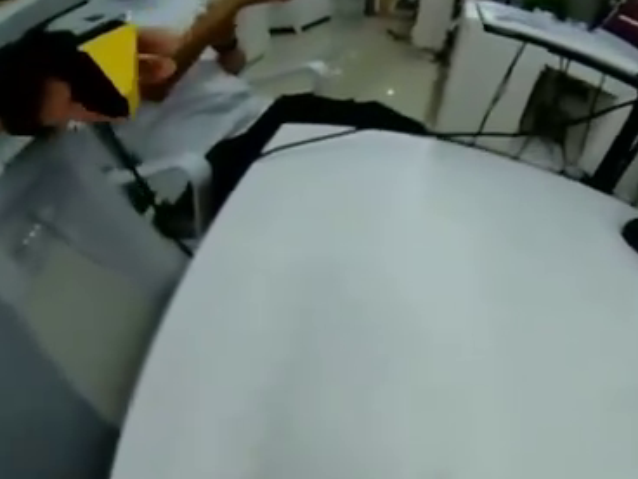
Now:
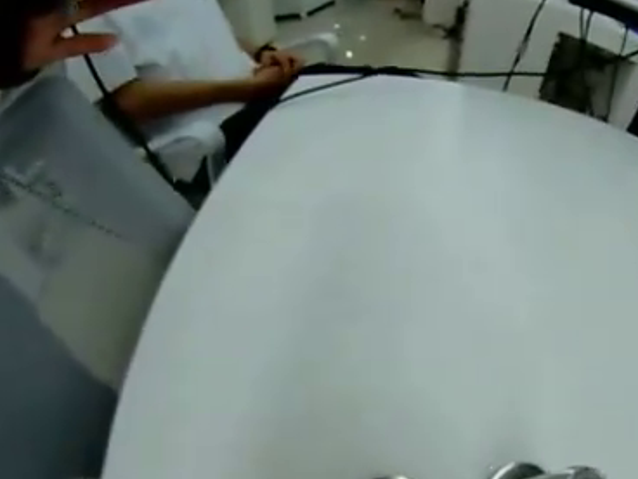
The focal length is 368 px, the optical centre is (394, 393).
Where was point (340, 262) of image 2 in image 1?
[313, 323]
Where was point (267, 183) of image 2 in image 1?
[253, 239]
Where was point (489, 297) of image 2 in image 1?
[436, 358]
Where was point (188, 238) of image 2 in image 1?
[182, 286]
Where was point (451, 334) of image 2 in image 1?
[402, 390]
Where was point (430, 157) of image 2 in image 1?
[398, 220]
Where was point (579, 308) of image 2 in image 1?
[516, 366]
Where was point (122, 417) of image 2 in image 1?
[126, 445]
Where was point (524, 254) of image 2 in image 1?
[471, 317]
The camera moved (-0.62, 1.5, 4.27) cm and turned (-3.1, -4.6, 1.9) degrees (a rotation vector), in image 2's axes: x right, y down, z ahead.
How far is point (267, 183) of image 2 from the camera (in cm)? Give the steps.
In image 1: (253, 239)
Lens distortion: too large to triangulate
Depth ≈ 21.8 cm
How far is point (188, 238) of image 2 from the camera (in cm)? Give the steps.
In image 1: (182, 286)
Lens distortion: too large to triangulate
Depth ≈ 20.1 cm
